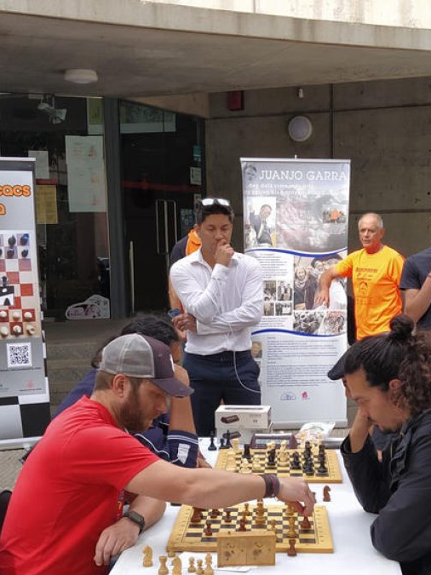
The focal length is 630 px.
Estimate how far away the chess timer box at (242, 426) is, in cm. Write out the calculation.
Edge pixels: (214, 424), (271, 424)
Physical size: about 25.4 cm
Size in pixels = 271 - 214 = 57 px
Distance = focal length * physical size / size in pixels = 630 * 25.4 / 57 = 280.7 cm
